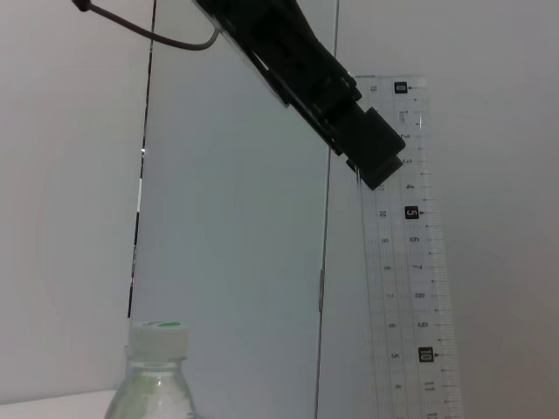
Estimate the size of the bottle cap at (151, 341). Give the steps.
Real size: about 3.2 cm
Opposite edges: (129, 341), (186, 341)
Apparent size = 186 - 129 = 57 px
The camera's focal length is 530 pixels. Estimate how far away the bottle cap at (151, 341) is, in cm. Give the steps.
Distance from the camera = focal length * real size / apparent size = 530 * 3.2 / 57 = 29.8 cm
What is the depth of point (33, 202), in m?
0.773
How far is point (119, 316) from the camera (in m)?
0.855
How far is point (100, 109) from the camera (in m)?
0.837
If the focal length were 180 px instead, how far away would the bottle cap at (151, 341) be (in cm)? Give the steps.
Distance from the camera = focal length * real size / apparent size = 180 * 3.2 / 57 = 10.1 cm
